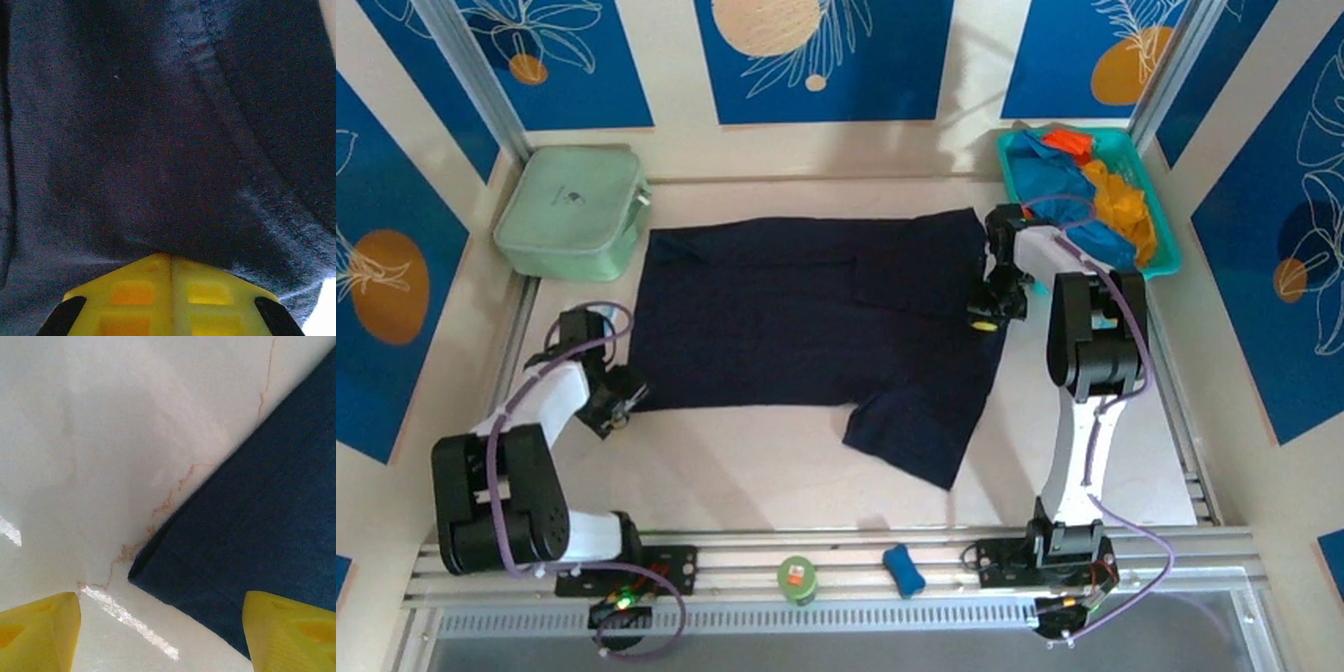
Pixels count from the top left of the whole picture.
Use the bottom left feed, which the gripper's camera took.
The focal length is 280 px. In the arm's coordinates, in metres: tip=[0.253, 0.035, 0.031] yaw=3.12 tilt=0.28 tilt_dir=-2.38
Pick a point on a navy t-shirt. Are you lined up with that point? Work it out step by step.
Navy t-shirt: pixel (282, 511)
Where the gripper would land: (154, 586)
Offset right in the image ≈ 0.050 m
Offset up in the image ≈ 0.027 m
Image right, in the arm's axes = (cos(yaw), sin(yaw)) = (cos(3.12), sin(3.12)) = (-1.000, 0.022)
Image up, in the arm's axes = (-sin(yaw), cos(yaw)) = (-0.022, -1.000)
Move = offset right · image right + offset up · image up = 0.050 · (-1.000, 0.022) + 0.027 · (-0.022, -1.000) = (-0.051, -0.026) m
New position = tip + move = (0.253, 0.035) + (-0.051, -0.026) = (0.202, 0.009) m
Distance to move = √((-0.051)² + (-0.026)²) = 0.057 m
Lined up (within 0.02 m)? 0.057 ≥ 0.02, so no
